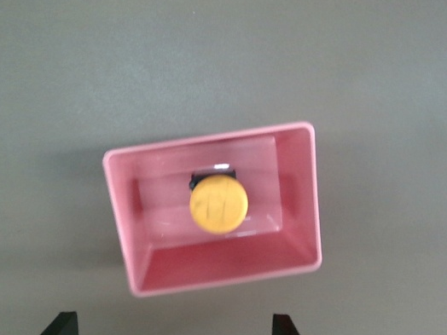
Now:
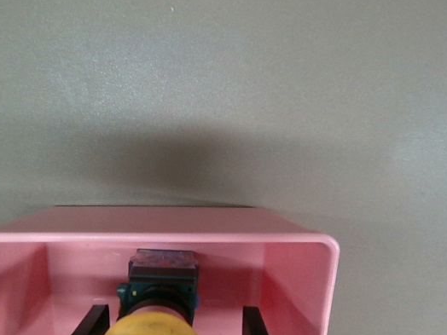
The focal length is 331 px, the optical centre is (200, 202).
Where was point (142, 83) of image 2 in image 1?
[182, 62]
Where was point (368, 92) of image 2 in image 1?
[330, 41]
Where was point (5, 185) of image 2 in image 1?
[106, 142]
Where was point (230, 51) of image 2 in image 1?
[234, 32]
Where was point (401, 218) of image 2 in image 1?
[370, 125]
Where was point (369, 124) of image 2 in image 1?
[335, 63]
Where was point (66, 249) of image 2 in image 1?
[149, 177]
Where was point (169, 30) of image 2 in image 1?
[193, 26]
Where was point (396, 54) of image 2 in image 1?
[344, 12]
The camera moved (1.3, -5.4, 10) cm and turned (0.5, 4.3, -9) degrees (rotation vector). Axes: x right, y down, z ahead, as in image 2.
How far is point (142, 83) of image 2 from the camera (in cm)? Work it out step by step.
In image 1: (182, 62)
Lens distortion: small
With the camera's turn undone = (182, 62) rotated by (-0.5, -4.3, 9) degrees = (179, 62)
Disparity in x = 179 - 142 = 37 px
Pixels from centre = 179 - 200 = -21 px
Depth = (focal length * move right - pixels from centre * move ahead) / disparity = (331 * 1.3 - (-21) * 10) / 37 = (430.3 - (-210)) / 37 = 640.3 / 37 = 17.3 cm
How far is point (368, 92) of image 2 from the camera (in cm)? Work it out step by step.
In image 1: (330, 41)
Lens distortion: small
With the camera's turn undone = (330, 41) rotated by (-0.5, -4.3, 9) degrees = (324, 69)
Disparity in x = 324 - 368 = -44 px
Pixels from centre = 324 - 200 = 124 px
Depth = (focal length * move right - pixels from centre * move ahead) / disparity = (331 * 1.3 - 124 * 10) / (-44) = (430.3 - 1240) / (-44) = -809.7 / (-44) = 18.4 cm
